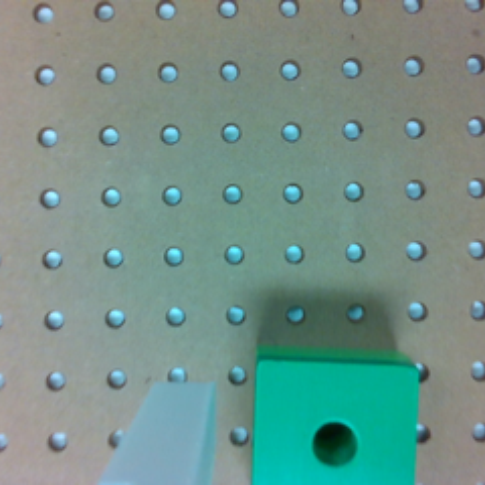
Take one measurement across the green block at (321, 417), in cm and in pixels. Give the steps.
Physical size ≈ 5.9 cm
Endpoints: (256, 415), (417, 421)
Size in pixels = √((417 − 256)² + (421 − 415)²) = 161 px
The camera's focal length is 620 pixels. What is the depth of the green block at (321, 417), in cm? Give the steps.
Distance from the camera = focal length × physical size / size in pixels = 620 × 5.9 / 161 = 22.7 cm
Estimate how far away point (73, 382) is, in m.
0.260
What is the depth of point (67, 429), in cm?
26.0
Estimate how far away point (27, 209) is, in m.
0.259
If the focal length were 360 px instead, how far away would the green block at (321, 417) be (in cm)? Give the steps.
Distance from the camera = focal length × physical size / size in pixels = 360 × 5.9 / 161 = 13.2 cm
